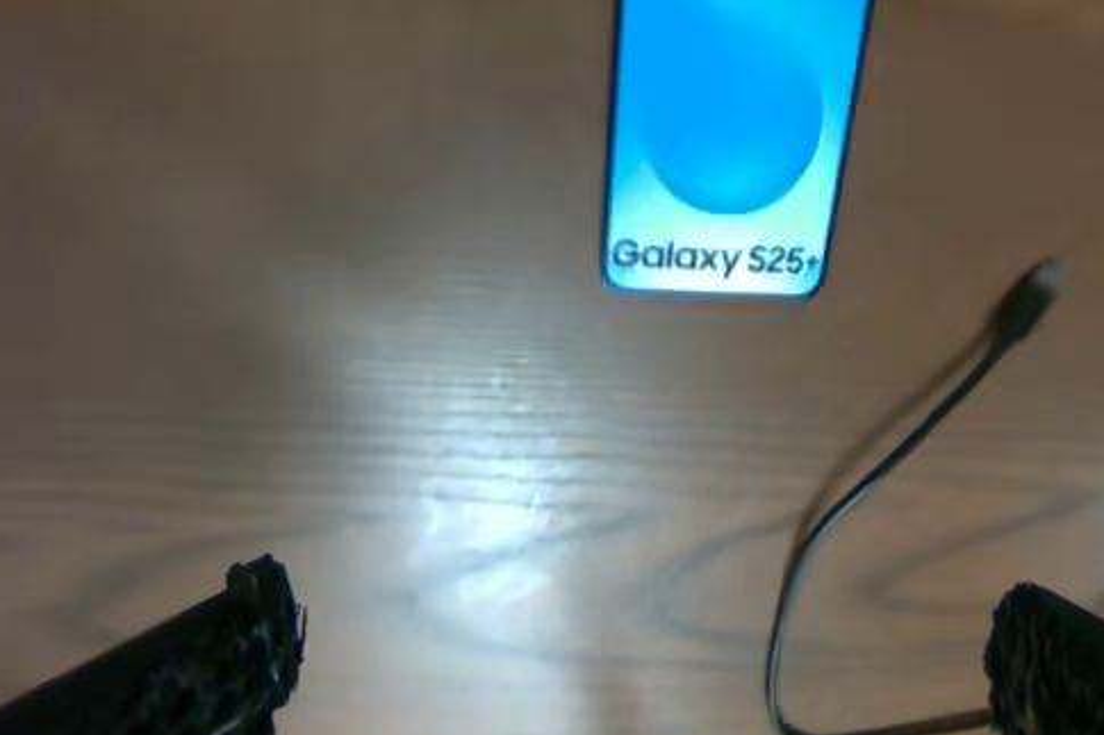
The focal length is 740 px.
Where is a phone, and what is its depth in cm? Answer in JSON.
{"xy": [740, 30], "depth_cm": 21.1}
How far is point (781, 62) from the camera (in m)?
0.216
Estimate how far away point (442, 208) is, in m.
0.225
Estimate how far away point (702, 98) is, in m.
0.217
